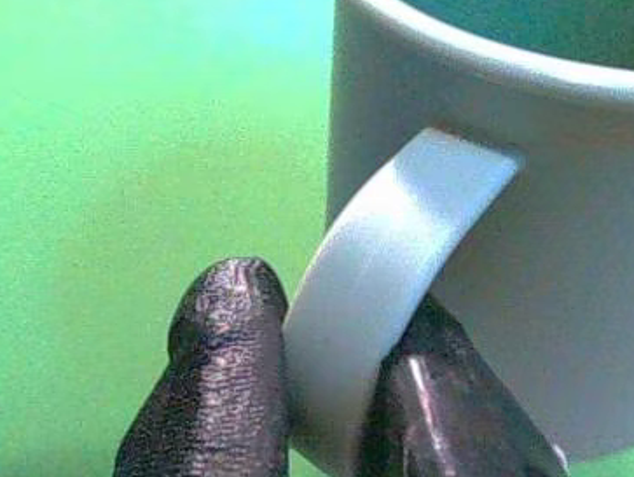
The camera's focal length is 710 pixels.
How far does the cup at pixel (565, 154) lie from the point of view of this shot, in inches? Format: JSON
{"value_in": 3.1}
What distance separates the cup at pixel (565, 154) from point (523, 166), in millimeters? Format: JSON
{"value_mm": 5}
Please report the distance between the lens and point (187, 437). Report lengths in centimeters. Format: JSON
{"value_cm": 6.2}
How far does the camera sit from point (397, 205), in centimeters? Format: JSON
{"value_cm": 7.8}
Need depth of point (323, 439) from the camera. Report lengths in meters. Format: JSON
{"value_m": 0.077}
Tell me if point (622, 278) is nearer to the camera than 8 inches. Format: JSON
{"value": true}
